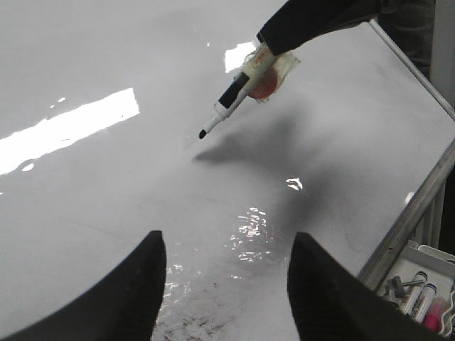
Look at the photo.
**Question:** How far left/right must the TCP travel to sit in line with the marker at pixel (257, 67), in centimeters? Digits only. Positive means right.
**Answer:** 2.4

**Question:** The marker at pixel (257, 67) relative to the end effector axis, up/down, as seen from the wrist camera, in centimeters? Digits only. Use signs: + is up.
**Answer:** 4.3

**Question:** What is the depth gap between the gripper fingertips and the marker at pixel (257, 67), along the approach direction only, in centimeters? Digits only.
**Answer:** 16.1

